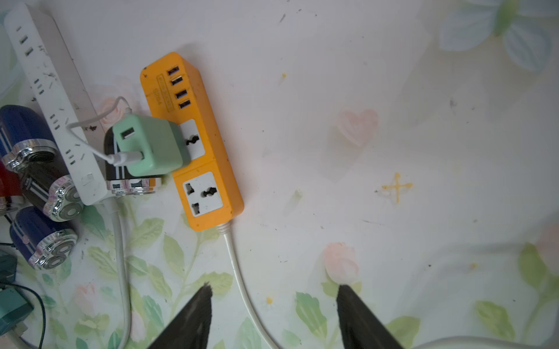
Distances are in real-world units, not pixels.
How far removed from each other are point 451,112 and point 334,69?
111mm

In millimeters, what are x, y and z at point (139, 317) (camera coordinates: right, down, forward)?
(-176, 164, 255)

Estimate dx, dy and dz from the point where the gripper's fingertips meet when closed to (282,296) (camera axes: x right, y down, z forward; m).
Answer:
(0.009, 0.068, 0.123)

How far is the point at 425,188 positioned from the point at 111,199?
34.6 centimetres

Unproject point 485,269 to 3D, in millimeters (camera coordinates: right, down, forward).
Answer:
(197, 76, 182)

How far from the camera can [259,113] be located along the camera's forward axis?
207 millimetres

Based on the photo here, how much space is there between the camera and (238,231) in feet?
0.72

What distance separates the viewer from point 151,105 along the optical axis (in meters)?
0.20

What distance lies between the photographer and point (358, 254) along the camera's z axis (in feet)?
0.66

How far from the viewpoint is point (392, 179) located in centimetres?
19.0

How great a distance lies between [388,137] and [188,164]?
0.19 meters

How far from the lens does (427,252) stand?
18.9cm

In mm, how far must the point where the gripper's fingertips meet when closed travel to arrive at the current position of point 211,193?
125

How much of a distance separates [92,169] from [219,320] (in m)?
0.22

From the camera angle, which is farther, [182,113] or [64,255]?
[64,255]

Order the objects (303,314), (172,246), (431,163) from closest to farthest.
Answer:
1. (431,163)
2. (303,314)
3. (172,246)

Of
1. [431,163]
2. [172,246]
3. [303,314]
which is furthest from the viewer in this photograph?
[172,246]

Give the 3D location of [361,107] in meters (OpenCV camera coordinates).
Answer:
(0.084, -0.067, 0.189)

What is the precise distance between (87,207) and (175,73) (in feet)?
0.69

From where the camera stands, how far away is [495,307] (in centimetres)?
18.4

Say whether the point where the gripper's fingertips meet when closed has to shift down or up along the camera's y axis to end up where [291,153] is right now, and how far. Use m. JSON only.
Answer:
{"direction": "up", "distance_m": 0.079}

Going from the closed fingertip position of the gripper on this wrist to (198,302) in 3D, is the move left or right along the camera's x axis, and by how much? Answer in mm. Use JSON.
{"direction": "left", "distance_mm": 32}

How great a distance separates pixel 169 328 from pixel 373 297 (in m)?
0.20

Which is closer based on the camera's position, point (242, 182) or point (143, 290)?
point (242, 182)

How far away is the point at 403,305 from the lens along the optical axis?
197mm

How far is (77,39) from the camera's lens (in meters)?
0.24
